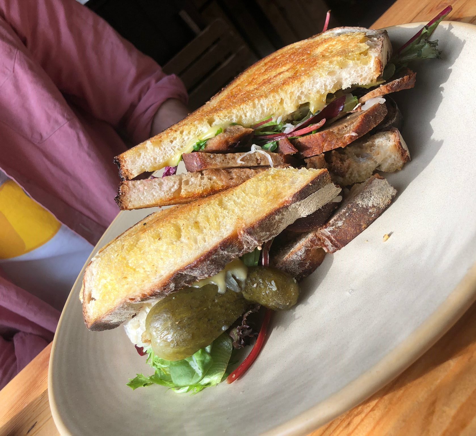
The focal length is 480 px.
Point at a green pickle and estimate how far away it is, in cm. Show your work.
Position in the image: (191, 320)
Opposite edges: (150, 339), (242, 296)
Span in pixels = √((242 - 150)² + (339 - 296)²) = 102 px
Real span ≈ 4.5 cm
Depth = focal length · real span / span in pixels = 480 · 4.5 / 102 = 21.2 cm
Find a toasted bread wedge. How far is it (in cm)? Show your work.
Position in the image: (271, 92)
Opposite edges: (117, 164), (388, 37)
Span in pixels = √((388 - 117)² + (164 - 37)²) = 299 px
Real span ≈ 14.5 cm
Depth = focal length · real span / span in pixels = 480 · 14.5 / 299 = 23.3 cm
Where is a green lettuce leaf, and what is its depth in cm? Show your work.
Position in the image: (189, 368)
Opposite edges: (128, 385), (231, 355)
Span in pixels = √((231 - 128)² + (385 - 355)²) = 107 px
Real span ≈ 4.9 cm
Depth = focal length · real span / span in pixels = 480 · 4.9 / 107 = 22.0 cm
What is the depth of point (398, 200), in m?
0.20
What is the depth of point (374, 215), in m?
0.20
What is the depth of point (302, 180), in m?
0.20
